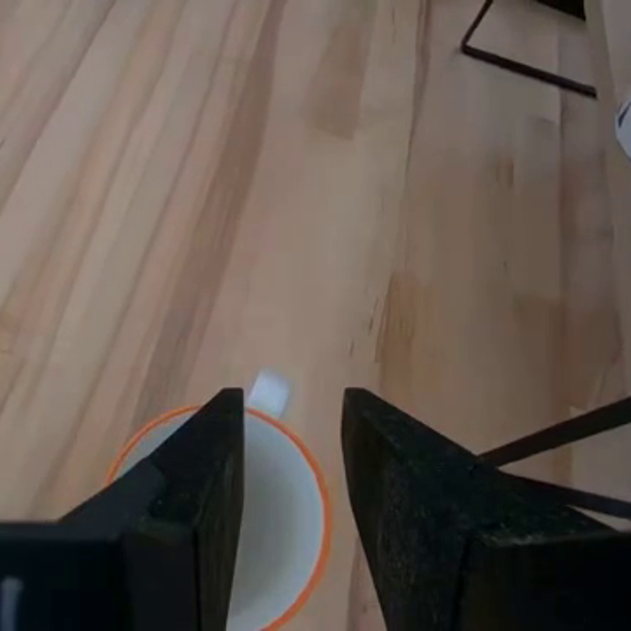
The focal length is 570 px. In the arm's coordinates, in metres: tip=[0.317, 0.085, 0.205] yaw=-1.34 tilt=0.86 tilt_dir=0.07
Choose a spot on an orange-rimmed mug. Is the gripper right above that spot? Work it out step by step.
Orange-rimmed mug: at (274, 510)
Going straight down, the gripper lands at: (194, 551)
Offset right in the picture ≈ 0.022 m
Offset up in the picture ≈ 0.004 m
Picture right, in the arm's axes = (cos(yaw), sin(yaw)) = (cos(-1.34), sin(-1.34)) = (0.229, -0.973)
Picture up, in the arm's axes = (-sin(yaw), cos(yaw)) = (0.973, 0.229)
Move = offset right × picture right + offset up × picture up = 0.022 × (0.229, -0.973) + 0.004 × (0.973, 0.229) = (0.009, -0.020) m
New position = tip + move = (0.317, 0.085) + (0.009, -0.020) = (0.326, 0.065) m
Length of the move = √(0.009² + (-0.020)²) = 0.022 m
Lined up (within 0.02 m)? 0.022 ≥ 0.02, so no
